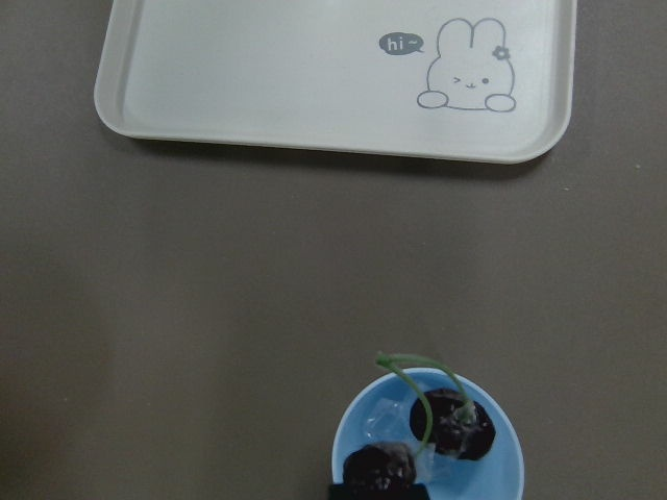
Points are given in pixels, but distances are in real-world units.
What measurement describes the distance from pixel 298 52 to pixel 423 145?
0.348 feet

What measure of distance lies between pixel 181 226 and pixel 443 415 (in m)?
0.198

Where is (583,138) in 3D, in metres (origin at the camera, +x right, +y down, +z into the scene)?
(0.147, -0.066, 0.286)

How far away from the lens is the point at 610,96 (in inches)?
11.32

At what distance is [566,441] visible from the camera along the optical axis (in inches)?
10.28

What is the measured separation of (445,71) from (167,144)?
189 mm

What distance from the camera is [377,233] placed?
11.62 inches

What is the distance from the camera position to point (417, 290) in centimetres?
28.6

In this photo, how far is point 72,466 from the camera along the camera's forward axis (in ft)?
0.983

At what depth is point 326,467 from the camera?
278mm

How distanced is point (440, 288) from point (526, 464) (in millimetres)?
106

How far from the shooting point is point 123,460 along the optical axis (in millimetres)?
295

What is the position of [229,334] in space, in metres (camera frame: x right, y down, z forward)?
(-0.065, 0.054, 0.299)

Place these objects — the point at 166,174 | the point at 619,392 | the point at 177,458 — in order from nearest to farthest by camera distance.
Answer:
the point at 619,392
the point at 177,458
the point at 166,174

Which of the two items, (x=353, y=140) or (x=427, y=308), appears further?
(x=353, y=140)

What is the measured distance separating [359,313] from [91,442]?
0.611 ft

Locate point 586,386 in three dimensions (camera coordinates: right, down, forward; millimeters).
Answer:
(138, 76, 264)

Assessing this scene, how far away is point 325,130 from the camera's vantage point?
0.309 m

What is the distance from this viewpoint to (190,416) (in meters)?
0.294

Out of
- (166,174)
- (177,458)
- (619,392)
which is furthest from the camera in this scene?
(166,174)

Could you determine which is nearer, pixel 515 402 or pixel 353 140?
pixel 515 402

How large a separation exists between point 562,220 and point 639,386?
99 millimetres
